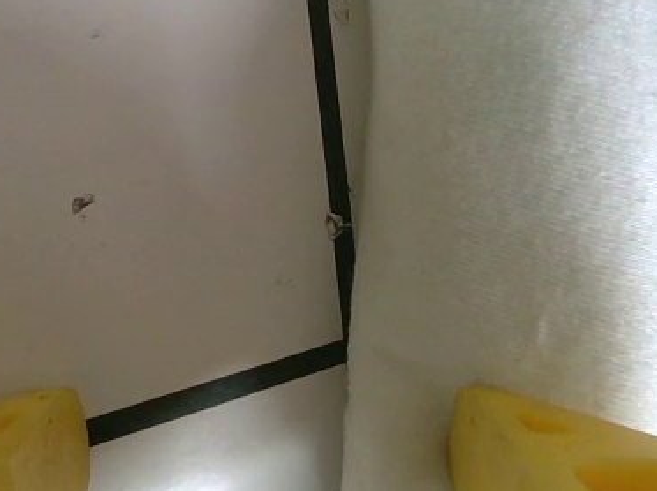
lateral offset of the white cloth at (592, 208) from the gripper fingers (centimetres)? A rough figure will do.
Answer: 4 to the right
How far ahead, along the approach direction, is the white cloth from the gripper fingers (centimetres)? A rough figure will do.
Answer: 1
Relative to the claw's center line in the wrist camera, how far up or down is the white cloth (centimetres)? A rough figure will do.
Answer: 3 up
